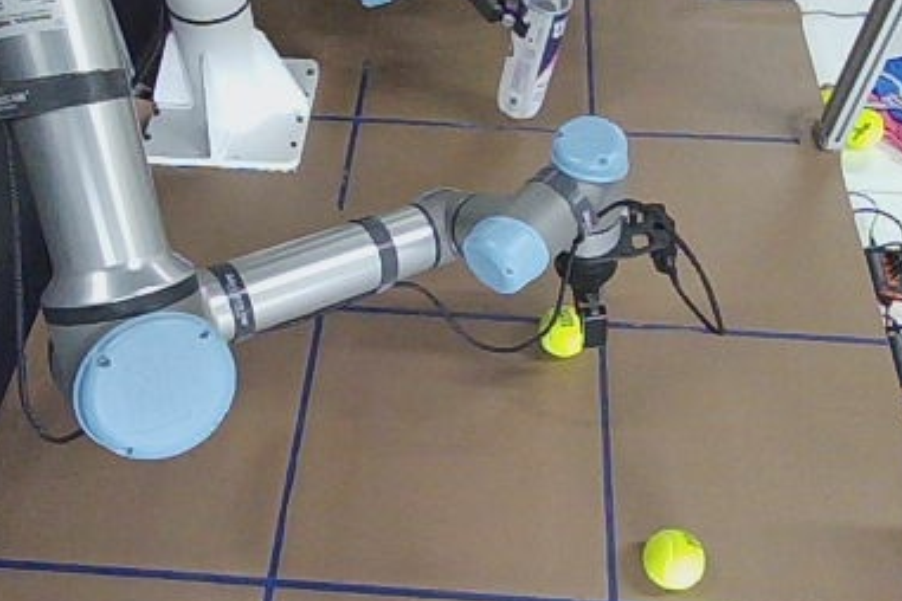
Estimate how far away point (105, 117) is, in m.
0.607
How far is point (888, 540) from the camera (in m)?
1.057
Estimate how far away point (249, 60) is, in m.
1.349
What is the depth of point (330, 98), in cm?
151.9
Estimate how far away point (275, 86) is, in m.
1.420
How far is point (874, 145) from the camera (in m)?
1.566
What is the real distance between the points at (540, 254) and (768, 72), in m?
0.955
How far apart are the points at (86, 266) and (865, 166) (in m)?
1.409
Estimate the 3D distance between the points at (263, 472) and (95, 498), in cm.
20.7
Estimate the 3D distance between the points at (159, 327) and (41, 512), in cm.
57.6
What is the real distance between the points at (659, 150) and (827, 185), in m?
0.269
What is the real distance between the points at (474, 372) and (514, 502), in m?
0.196
